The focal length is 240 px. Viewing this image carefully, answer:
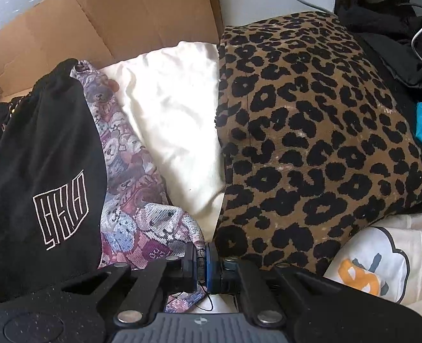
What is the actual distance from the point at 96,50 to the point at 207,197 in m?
0.42

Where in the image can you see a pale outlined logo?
(60, 209)

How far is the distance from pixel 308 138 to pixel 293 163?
24mm

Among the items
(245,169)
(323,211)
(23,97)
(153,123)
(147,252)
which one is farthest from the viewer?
(23,97)

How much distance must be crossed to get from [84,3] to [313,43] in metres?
0.40

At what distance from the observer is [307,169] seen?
0.19 m

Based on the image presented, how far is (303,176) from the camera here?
7.42 inches

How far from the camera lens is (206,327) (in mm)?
50

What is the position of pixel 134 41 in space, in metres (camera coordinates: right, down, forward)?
(-0.149, -0.262, 0.402)

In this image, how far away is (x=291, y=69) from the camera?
8.10 inches

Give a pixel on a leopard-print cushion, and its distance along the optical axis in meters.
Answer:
(316, 141), 0.182 meters

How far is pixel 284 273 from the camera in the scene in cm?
7.7

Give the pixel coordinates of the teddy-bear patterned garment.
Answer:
[137,217]

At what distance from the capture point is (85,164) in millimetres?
271

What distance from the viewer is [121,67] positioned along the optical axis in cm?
39.9

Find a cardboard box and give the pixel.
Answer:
[92, 22]

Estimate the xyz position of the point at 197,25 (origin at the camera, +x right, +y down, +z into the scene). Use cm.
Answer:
(-2.1, -26.0, 36.2)

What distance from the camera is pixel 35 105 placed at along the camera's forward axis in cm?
36.5

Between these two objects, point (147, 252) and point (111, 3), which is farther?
point (111, 3)

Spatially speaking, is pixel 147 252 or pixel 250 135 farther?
pixel 250 135

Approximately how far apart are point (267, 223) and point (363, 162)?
10.2 centimetres

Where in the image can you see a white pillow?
(172, 108)
